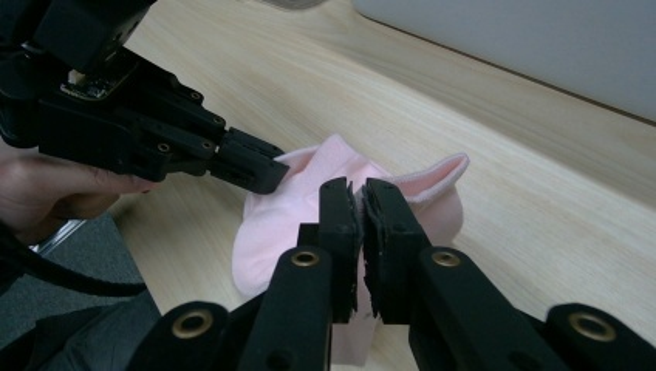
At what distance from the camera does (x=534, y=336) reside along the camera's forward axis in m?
0.049

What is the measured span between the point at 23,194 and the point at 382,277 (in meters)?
0.189

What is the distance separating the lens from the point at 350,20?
28.7cm

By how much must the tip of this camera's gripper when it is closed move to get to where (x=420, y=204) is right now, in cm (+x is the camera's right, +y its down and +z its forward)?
(2.5, 0.1, 1.0)

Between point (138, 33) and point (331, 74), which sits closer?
point (331, 74)

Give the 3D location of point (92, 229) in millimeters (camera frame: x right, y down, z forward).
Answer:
(-823, 156, 1168)

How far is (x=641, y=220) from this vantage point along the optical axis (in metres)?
0.150

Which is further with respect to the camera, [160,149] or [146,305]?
[146,305]

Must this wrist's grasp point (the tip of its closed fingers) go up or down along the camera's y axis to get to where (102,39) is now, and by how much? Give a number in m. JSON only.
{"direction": "up", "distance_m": 0.064}

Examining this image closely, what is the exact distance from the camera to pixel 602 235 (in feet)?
0.497

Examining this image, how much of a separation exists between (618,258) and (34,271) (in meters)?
0.306

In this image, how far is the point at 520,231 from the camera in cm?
16.3

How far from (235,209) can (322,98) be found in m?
0.103

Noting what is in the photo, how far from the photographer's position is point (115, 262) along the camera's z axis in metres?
1.067

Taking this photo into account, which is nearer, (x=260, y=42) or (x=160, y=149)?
(x=160, y=149)

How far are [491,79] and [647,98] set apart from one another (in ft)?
0.252

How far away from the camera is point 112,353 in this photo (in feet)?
0.852

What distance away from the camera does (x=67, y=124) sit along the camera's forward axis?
0.142m

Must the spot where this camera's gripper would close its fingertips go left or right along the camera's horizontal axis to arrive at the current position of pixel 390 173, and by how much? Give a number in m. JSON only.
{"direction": "right", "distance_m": 0.029}

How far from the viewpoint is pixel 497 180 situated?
0.588 ft

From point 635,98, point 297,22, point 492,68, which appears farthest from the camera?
point 297,22

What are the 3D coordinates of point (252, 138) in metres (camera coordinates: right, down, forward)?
(-0.044, -0.028, 0.198)

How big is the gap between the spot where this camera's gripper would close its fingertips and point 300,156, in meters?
0.090

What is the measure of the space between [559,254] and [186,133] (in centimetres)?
18.7

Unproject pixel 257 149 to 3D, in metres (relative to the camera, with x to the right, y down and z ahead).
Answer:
(-0.040, -0.020, 0.192)

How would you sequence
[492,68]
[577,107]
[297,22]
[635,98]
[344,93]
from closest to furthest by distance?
1. [635,98]
2. [577,107]
3. [492,68]
4. [344,93]
5. [297,22]

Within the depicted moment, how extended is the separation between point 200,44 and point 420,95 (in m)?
0.241
